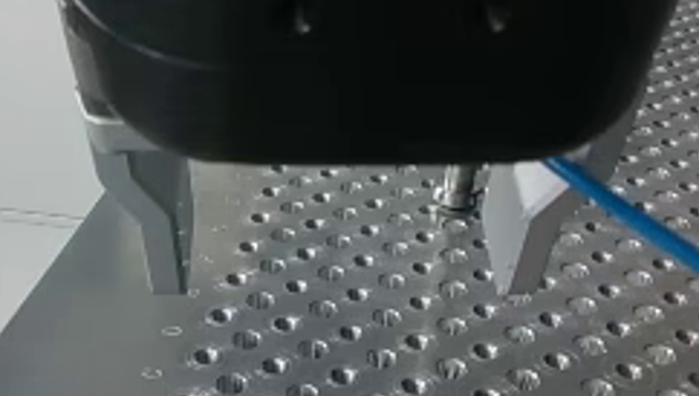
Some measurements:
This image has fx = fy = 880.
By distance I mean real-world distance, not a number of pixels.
The distance separating pixel x=21, y=111 and pixel x=96, y=224 is roughly 121.6cm.
The extra depth of pixel x=21, y=111 over pixel x=261, y=261 is 113.1cm.
Relative to the camera, pixel x=272, y=221 sits at a depth of 31.7cm.
